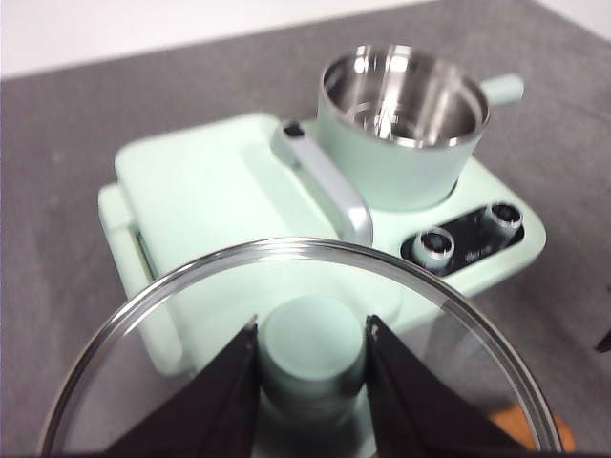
The depth of pixel (271, 133) is 43.1 cm.
The segment joining pixel (271, 133) and pixel (4, 168) has a length of 30.8 cm.
The distance between the lens and pixel (284, 143) is 37.7 cm.
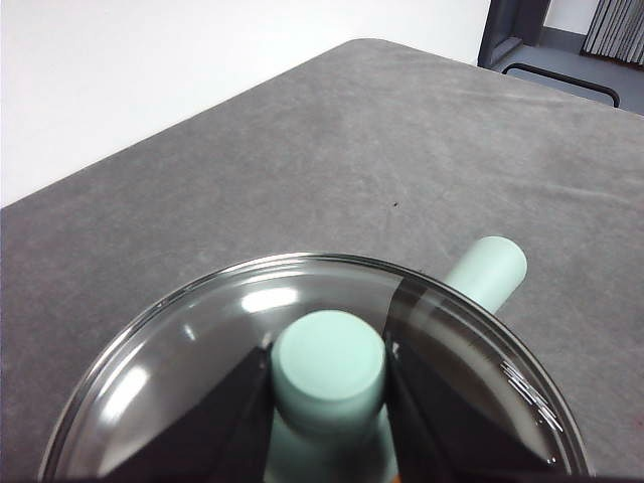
The depth of pixel (32, 71) is 40.3 cm.
The segment joining pixel (313, 149) and the lid at pixel (202, 373) has a length of 37.9 cm.
The distance between the lens and the lid at pixel (202, 373) is 17.7 cm.
